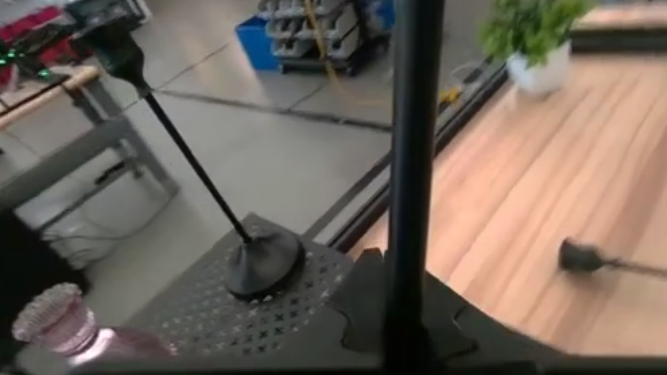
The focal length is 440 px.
Does the gap between the lens and the surface at <418, 345> exceed 0.03 metres? Answer yes or no.
yes
Depth estimate for the surface at <225, 184>, please. [meters]
2.62 metres from the camera.
The surface at <332, 31> — depth? [meters]
Somewhere near 3.04 metres.
How far away from the viewer does the surface at <209, 138> sit? [meters]
The camera is 3.24 metres from the surface at <209, 138>.
Give me the direct distance from the surface at <134, 345> to the surface at <39, 269>. [meters]
Around 2.16 metres.
How far is the surface at <134, 345> from me, looking through this camera? [meters]
About 0.29 metres from the camera.
I want the one farther from the camera, the surface at <39, 269> or the surface at <500, 37>.
The more distant is the surface at <39, 269>.
